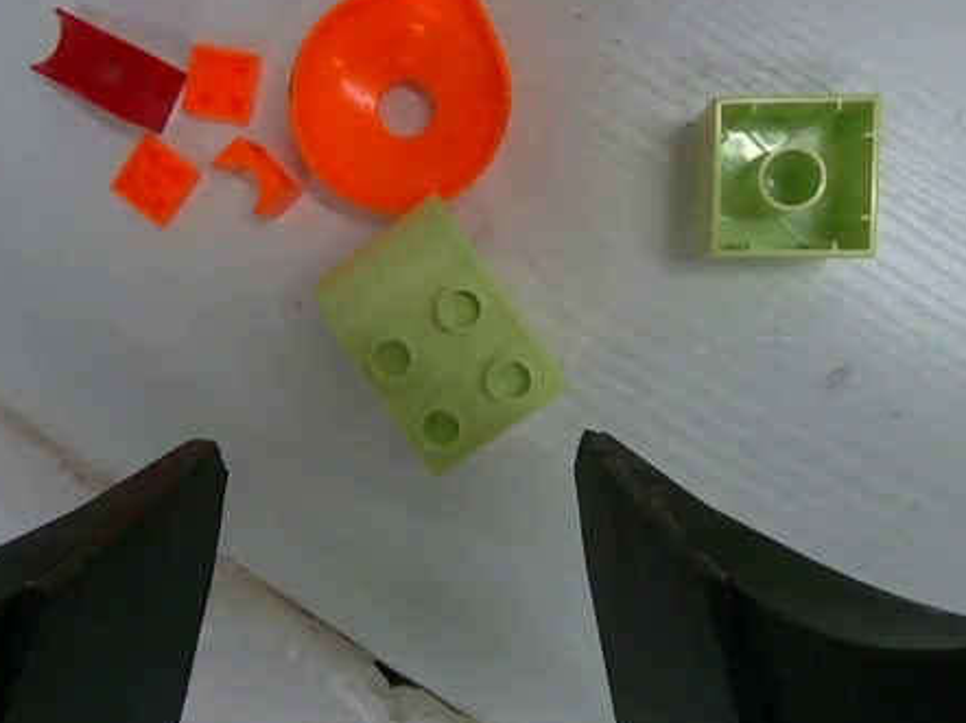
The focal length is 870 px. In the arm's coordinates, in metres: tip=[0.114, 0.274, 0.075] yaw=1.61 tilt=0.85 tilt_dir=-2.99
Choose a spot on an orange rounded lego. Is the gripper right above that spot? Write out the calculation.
Orange rounded lego: at (416, 31)
Where the gripper would land: (411, 440)
Gap right in the picture ≈ -0.001 m
Gap up in the picture ≈ 0.084 m
Picture right, in the arm's axes = (cos(yaw), sin(yaw)) = (cos(1.61), sin(1.61)) = (-0.039, 0.999)
Picture up, in the arm's axes = (-sin(yaw), cos(yaw)) = (-0.999, -0.039)
Move = gap right × picture right + gap up × picture up = -0.001 × (-0.039, 0.999) + 0.084 × (-0.999, -0.039) = (-0.084, -0.004) m
New position = tip + move = (0.114, 0.274) + (-0.084, -0.004) = (0.030, 0.270) m
Length of the move = √((-0.084)² + (-0.004)²) = 0.084 m
Lined up (within 0.02 m)? 0.084 ≥ 0.02, so no
